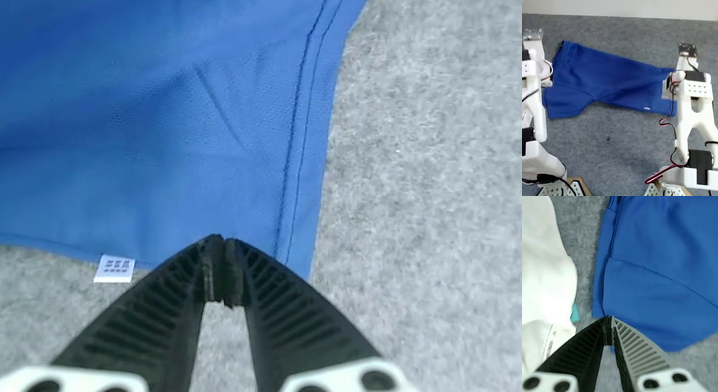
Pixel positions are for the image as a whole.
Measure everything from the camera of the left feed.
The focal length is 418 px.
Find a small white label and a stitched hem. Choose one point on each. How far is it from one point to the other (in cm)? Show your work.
Small white label: at (113, 269), depth ~ 18.7 cm
Stitched hem: at (295, 175), depth ~ 18.2 cm
Offset in the image plane ~ 9.1 cm
Depth offset = 18.7 - 18.2 = 0.5 cm
Total distance = sqrt(offset in the image plane**2 + depth offset**2) = sqrt(9.1**2 + 0.5**2) = 9.1 cm
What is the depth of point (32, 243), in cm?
18.3
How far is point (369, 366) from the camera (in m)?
0.08
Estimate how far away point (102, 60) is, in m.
0.16
